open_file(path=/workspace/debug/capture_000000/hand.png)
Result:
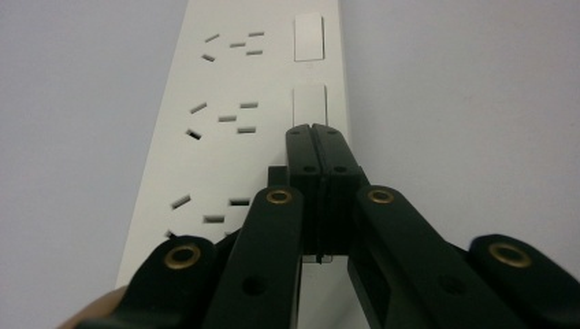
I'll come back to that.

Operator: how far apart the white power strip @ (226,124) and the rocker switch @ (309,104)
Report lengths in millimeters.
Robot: 38
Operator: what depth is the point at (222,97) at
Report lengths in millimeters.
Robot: 138
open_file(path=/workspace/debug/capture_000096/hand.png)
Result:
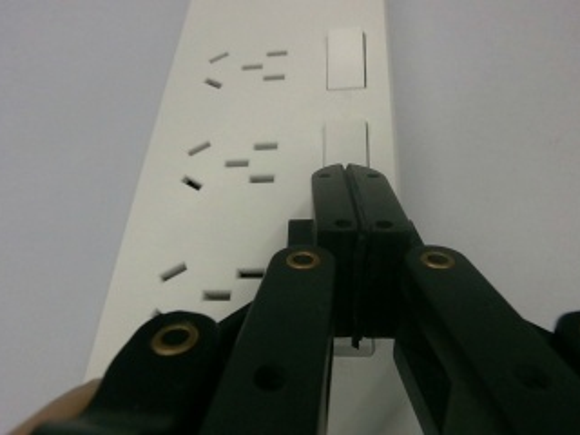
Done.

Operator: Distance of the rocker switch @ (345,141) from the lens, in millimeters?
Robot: 129
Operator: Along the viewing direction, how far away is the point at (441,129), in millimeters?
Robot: 152
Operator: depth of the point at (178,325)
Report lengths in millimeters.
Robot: 65
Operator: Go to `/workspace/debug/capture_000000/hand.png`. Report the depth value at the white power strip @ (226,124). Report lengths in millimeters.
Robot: 131
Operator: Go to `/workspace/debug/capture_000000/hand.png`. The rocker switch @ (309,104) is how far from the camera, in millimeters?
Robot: 128
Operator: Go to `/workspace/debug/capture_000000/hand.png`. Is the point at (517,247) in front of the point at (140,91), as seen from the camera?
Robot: Yes
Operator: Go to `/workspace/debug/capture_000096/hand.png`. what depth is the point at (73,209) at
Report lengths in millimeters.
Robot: 169
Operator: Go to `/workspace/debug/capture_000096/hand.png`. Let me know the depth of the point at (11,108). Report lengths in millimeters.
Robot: 209
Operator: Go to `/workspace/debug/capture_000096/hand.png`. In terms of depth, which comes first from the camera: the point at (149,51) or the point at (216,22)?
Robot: point at (216,22)
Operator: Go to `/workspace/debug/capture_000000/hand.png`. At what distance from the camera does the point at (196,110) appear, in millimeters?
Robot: 139
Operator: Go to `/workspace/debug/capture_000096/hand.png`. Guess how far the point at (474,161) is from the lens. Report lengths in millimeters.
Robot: 143
